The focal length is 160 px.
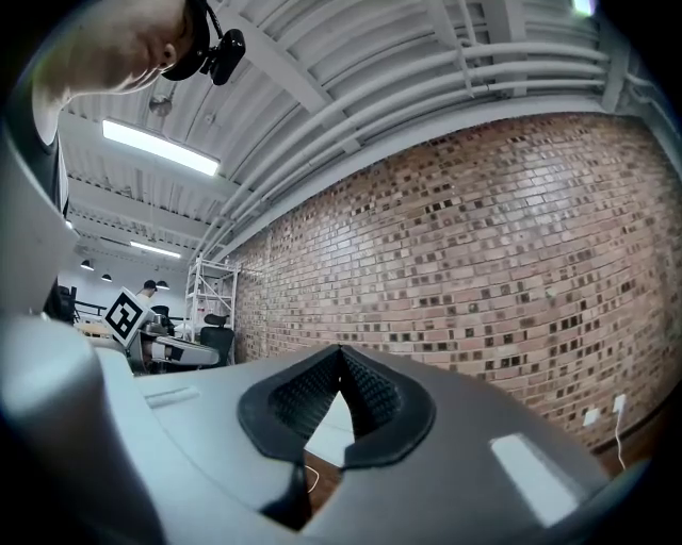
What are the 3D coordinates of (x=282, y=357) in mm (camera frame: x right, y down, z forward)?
(-36, 55, 88)

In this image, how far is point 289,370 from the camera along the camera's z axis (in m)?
0.071

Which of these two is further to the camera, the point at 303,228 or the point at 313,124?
the point at 303,228

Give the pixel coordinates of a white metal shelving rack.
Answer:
[209, 303]

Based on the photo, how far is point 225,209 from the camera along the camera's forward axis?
1847 mm

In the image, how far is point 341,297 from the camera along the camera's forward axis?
1118 mm

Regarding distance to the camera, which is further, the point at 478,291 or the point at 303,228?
the point at 303,228

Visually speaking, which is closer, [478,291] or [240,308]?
[478,291]

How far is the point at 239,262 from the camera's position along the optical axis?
2382 mm

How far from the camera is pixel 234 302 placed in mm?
2144

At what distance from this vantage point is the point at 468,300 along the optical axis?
2.232ft

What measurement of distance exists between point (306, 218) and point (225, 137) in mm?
1378

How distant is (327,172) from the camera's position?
4.990 ft

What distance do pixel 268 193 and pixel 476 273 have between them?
2.033 metres

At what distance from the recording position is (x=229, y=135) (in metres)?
1.252

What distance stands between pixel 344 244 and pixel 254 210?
173.6 cm

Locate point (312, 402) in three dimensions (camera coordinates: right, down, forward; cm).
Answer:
(-1.7, 7.8, 7.6)

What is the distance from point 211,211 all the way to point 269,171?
162.2 cm
